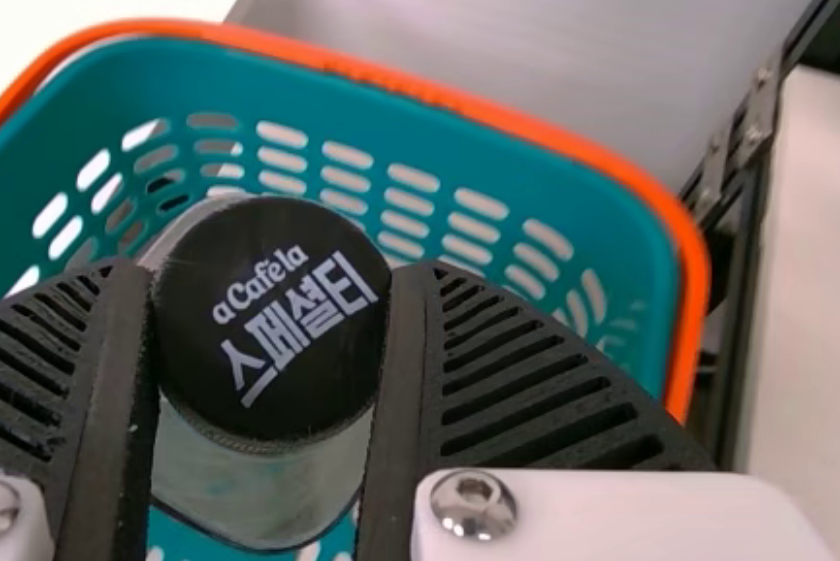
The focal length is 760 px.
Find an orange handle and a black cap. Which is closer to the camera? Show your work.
Orange handle: at (693, 299), depth ≈ 25.0 cm
Black cap: at (270, 292), depth ≈ 11.7 cm
Depths: 11.7 < 25.0
Closer: black cap
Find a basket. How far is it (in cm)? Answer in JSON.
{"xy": [165, 115], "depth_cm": 36.2}
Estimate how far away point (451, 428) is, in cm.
8.6
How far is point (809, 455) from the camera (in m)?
0.285
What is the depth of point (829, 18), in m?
0.365
